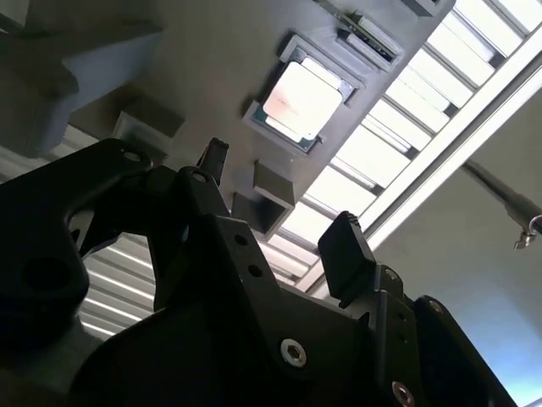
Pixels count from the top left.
> Camera-to-point 389,284 range?
Options: 31.5 centimetres | 11.3 centimetres | 18.8 centimetres
11.3 centimetres
> Camera-to-point 252,119 range?
Options: 22.9 centimetres | 49.3 centimetres
22.9 centimetres
> Camera-to-point 376,292 range?
Options: 10.2 centimetres | 16.9 centimetres
10.2 centimetres
